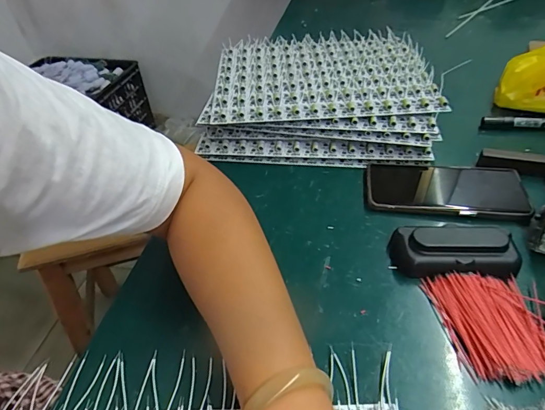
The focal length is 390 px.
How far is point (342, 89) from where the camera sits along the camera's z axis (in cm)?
52.0

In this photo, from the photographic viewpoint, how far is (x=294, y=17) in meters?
0.847

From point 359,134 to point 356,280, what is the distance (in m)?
0.196

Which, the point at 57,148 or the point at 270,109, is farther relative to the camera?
the point at 270,109

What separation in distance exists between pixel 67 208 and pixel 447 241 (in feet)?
1.000

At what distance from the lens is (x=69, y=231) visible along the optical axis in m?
0.260

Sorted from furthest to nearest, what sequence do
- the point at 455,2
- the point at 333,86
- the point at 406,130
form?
the point at 455,2 > the point at 333,86 > the point at 406,130

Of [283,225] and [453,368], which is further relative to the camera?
[283,225]

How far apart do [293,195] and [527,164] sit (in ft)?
0.865

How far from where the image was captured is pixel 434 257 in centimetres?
34.9

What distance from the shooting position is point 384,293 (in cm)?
34.7

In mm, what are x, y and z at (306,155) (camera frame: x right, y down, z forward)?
(42, -62, 485)

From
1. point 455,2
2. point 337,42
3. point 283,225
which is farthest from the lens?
point 455,2

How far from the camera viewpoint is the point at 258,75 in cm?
56.3

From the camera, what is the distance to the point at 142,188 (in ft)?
0.887

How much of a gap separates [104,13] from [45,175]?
151.1 centimetres

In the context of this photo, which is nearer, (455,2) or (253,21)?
(455,2)

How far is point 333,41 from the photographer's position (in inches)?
25.16

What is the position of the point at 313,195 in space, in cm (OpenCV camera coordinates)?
(4.7, -1.0, 44.5)

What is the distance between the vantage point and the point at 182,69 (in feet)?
4.946

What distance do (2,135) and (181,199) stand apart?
0.410 feet

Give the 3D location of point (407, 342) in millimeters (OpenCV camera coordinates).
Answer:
(108, 109, 311)

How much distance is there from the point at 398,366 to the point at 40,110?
296 mm
